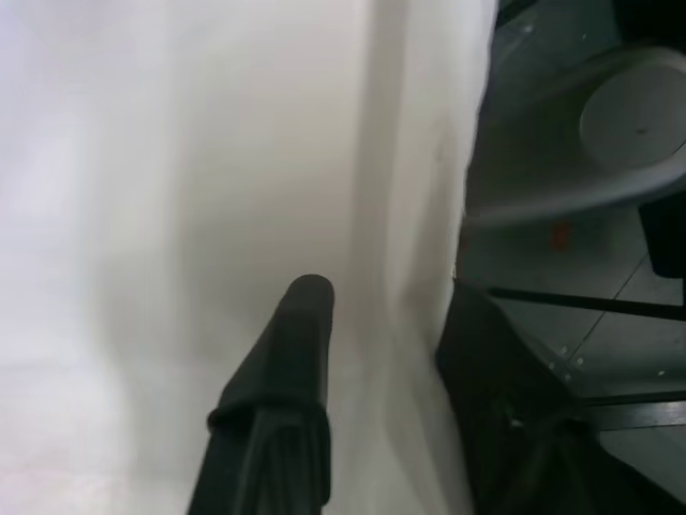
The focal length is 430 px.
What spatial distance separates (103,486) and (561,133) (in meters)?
0.292

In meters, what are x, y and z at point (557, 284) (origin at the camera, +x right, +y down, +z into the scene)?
(0.463, 0.056, 0.901)

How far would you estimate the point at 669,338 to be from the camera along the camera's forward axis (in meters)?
0.912

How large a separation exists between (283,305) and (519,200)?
0.251 metres

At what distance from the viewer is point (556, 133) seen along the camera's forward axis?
0.258 metres

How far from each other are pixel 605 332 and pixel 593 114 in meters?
0.829

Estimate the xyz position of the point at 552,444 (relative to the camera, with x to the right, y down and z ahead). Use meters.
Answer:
(0.035, 0.031, 0.068)

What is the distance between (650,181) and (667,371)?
921 millimetres

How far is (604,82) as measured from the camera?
0.234 meters

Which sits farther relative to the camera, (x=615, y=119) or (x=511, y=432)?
(x=615, y=119)

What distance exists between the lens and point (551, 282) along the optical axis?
90.0cm

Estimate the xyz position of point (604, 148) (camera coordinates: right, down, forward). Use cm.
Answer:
(14.8, -6.2, 23.6)

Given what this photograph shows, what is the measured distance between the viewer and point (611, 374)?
91.0 centimetres

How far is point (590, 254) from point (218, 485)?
1008mm

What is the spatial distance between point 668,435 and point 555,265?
0.413 meters

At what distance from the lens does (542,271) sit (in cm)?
89.8

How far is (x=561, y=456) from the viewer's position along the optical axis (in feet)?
0.221

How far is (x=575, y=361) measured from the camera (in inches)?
35.51

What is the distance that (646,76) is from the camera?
0.219 metres
